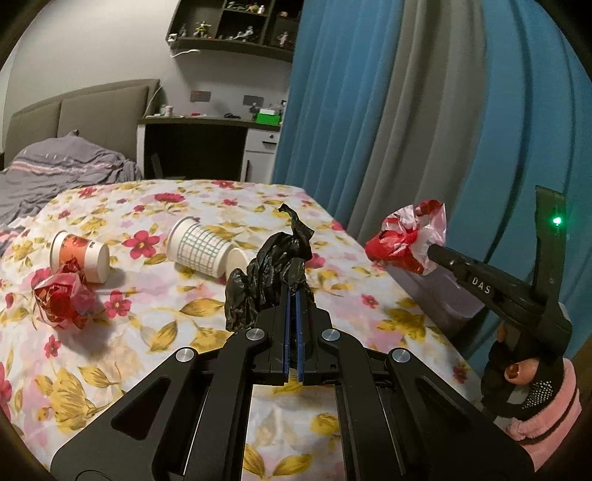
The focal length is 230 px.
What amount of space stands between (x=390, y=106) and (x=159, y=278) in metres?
0.68

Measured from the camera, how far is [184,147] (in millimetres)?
1406

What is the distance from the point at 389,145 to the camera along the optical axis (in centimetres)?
53.3

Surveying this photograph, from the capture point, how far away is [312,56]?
0.95m

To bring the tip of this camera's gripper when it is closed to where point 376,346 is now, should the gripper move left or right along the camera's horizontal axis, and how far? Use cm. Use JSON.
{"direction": "right", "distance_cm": 10.4}

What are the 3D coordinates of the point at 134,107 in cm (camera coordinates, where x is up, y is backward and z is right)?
(93.6, -113.0, -116.1)

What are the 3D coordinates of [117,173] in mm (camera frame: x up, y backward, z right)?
(366, -986, -1036)

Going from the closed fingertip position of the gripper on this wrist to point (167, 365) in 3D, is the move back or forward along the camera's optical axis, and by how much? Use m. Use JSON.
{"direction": "back", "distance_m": 0.074}

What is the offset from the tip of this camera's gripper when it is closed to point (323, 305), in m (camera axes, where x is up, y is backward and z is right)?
(-0.061, -0.166, 0.041)

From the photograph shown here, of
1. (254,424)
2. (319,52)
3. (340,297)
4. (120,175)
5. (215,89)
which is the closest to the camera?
(254,424)

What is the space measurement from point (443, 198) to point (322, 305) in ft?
1.41

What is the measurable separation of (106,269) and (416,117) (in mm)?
732

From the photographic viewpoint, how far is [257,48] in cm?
127.6

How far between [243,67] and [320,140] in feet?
4.23

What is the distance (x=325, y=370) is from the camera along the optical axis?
6.4 cm

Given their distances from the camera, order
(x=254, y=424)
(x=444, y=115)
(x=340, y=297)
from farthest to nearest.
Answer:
(x=444, y=115), (x=340, y=297), (x=254, y=424)

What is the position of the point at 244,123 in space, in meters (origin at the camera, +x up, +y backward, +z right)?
(0.708, -1.269, -0.313)

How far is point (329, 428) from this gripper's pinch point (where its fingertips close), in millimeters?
145

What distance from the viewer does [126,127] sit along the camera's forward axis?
114.5 cm

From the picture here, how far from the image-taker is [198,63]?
1332mm

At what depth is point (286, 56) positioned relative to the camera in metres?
1.44

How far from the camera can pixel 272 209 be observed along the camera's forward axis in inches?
21.36

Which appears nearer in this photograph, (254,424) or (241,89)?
(254,424)

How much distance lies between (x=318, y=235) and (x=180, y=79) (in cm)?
184.4

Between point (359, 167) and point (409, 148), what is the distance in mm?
186

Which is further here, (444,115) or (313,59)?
(313,59)
